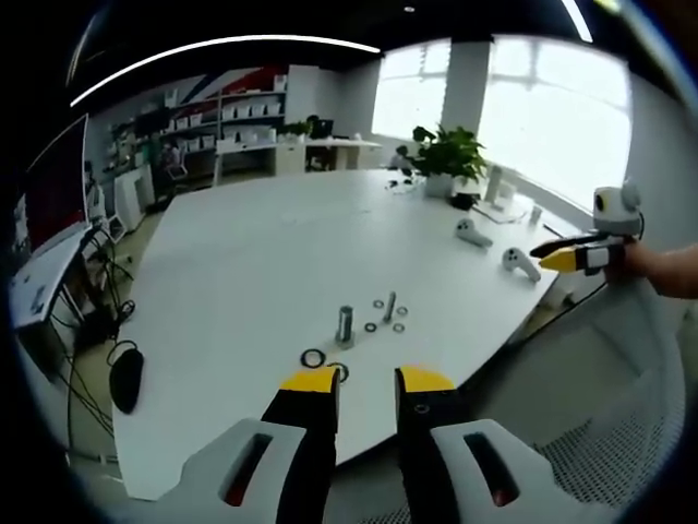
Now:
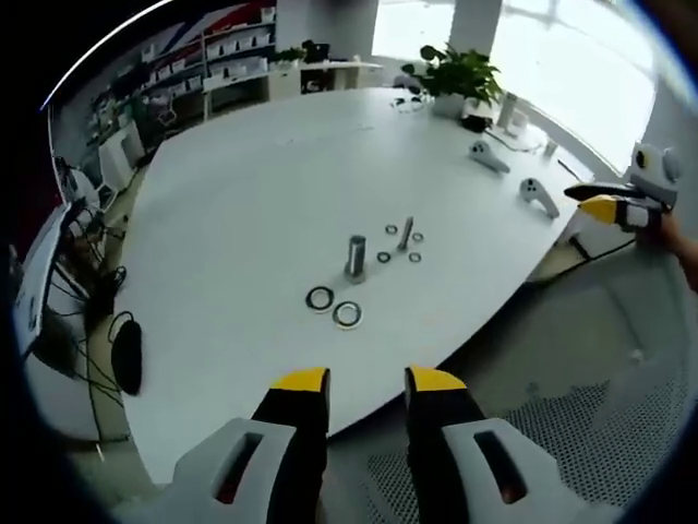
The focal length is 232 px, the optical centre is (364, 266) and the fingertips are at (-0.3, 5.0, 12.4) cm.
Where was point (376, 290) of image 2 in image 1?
[364, 355]
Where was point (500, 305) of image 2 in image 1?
[480, 365]
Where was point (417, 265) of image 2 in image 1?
[400, 334]
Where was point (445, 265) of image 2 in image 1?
[428, 335]
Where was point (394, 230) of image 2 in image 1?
[381, 305]
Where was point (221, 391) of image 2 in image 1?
[214, 424]
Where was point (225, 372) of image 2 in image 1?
[219, 410]
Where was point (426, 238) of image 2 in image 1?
[411, 311]
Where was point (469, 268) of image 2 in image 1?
[450, 335]
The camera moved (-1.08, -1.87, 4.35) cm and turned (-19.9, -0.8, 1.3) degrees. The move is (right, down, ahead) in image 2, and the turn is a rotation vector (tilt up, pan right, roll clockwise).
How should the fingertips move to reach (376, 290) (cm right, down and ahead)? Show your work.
In image 1: (364, 355)
Lens distortion: too large to triangulate
Depth ≈ 29.5 cm
Right of the camera = (x - centre x) * depth / focal length = (376 - 364) * 29.5 / 232 = 1.5 cm
Down from the camera = (y - centre y) * depth / focal length = (290 - 266) * 29.5 / 232 = 3.1 cm
From the fingertips = (right, down, depth) - fingertips = (1.5, 3.1, 29.5) - (-0.3, 5.0, 12.4) = (1.8, -1.9, 17.1) cm
Between the fingers? no
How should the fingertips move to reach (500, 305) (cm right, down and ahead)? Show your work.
In image 1: (480, 365)
Lens distortion: too large to triangulate
Depth ≈ 29.3 cm
Right of the camera ≈ 19.8 cm
Down from the camera ≈ 5.6 cm
From the fingertips = (right, down, depth) - fingertips = (19.8, 5.6, 29.3) - (-0.3, 5.0, 12.4) = (20.1, 0.6, 16.9) cm
Between the fingers? no
